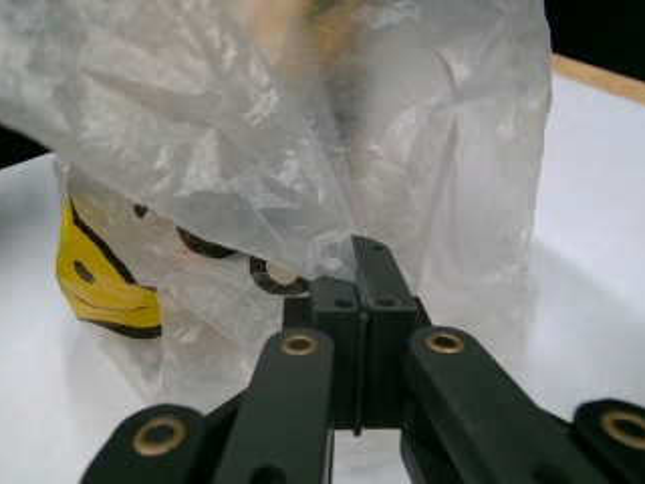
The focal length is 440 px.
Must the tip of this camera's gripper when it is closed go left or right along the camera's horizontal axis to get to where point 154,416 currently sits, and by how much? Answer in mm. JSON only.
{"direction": "left", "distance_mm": 28}

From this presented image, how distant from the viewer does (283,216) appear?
0.109m

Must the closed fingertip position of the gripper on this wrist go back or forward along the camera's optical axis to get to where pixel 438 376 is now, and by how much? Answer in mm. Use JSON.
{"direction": "back", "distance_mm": 49}

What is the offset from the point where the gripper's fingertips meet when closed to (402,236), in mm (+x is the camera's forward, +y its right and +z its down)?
(39, 22, -8)

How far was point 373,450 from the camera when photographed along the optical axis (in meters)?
0.190

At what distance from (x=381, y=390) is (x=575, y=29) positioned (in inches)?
61.48

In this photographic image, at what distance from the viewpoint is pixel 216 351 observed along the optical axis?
0.574 feet

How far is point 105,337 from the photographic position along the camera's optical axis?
23.5 cm

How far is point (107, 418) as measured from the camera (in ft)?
0.698

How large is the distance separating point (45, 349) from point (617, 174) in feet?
1.224

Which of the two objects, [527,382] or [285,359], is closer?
[285,359]

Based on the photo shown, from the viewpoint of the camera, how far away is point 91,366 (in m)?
0.236

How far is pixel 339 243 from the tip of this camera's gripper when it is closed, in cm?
0.7

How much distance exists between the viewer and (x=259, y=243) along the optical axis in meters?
0.109

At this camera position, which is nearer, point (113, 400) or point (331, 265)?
point (331, 265)

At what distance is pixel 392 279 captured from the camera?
0.089 metres

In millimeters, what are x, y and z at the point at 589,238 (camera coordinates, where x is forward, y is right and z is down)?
(256, 154, -2)

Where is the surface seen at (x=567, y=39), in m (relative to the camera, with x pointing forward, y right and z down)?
(1.319, 0.730, -0.605)

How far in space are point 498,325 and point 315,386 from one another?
0.569 feet

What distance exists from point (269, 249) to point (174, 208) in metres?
0.026

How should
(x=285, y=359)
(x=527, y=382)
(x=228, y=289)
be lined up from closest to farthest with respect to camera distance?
(x=285, y=359), (x=228, y=289), (x=527, y=382)

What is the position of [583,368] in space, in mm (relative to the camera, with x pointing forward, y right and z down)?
(204, 120, 58)

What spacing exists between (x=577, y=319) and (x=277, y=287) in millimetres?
166

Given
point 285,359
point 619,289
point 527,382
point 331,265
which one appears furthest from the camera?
point 619,289

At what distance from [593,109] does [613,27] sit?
1215 millimetres

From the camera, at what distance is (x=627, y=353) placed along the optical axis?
20.6 centimetres

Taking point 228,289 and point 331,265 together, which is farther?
point 228,289
